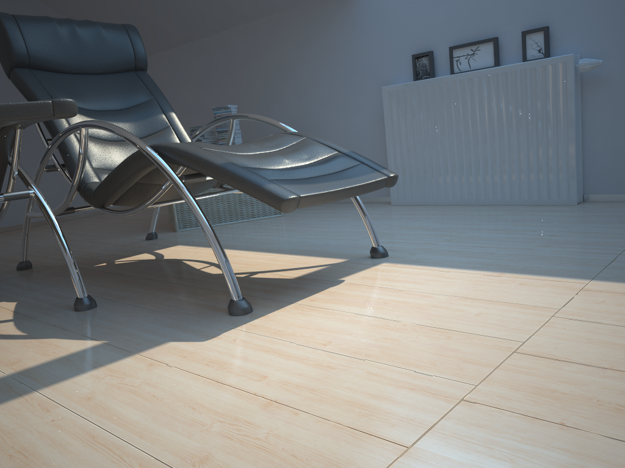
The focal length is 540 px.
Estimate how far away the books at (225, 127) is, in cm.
382.0
